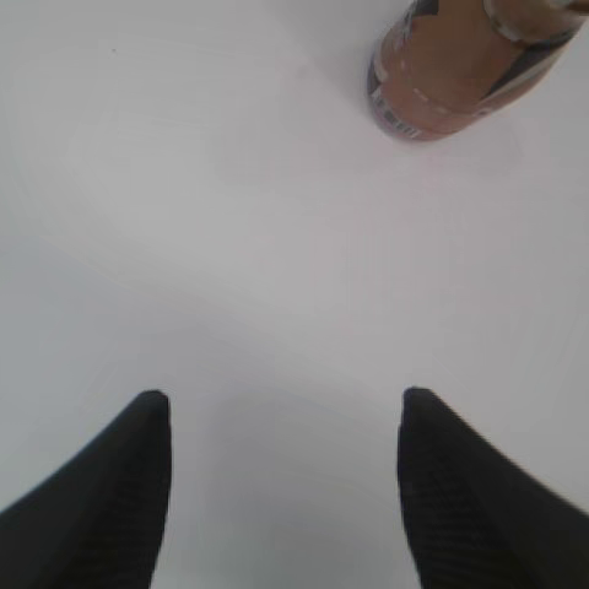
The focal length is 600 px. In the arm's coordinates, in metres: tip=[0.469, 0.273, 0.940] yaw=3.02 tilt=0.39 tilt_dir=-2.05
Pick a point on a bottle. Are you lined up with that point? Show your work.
Bottle: pixel (455, 60)
Going straight down, the gripper lands at: (231, 339)
Offset right in the image: about 0.073 m
Offset up in the image: about 0.108 m
Image right, in the arm's axes = (cos(yaw), sin(yaw)) = (cos(3.02), sin(3.02)) = (-0.993, 0.121)
Image up, in the arm's axes = (-sin(yaw), cos(yaw)) = (-0.121, -0.993)
Move = offset right * image right + offset up * image up = 0.073 * (-0.993, 0.121) + 0.108 * (-0.121, -0.993) = (-0.086, -0.098) m
Goal = tip + move = (0.469, 0.273) + (-0.086, -0.098) = (0.383, 0.175) m
Length of the move = sqrt((-0.086)^2 + (-0.098)^2) = 0.130 m
Lined up (within 0.02 m)? 0.130 >= 0.02, so no
